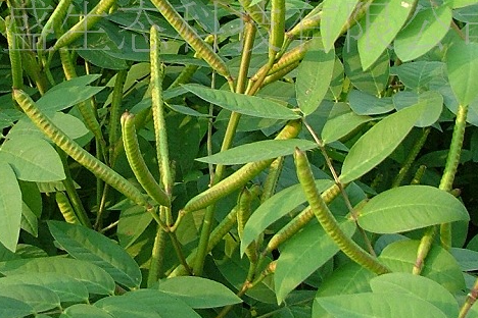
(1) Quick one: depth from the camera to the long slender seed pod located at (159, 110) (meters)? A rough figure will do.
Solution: 0.75 m
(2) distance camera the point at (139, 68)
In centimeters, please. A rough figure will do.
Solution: 90 cm
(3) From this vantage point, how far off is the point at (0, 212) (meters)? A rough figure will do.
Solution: 0.69 m
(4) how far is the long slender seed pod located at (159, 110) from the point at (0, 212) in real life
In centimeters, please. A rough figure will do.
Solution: 12 cm
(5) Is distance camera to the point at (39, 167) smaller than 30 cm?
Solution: no
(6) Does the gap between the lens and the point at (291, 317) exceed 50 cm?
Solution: yes
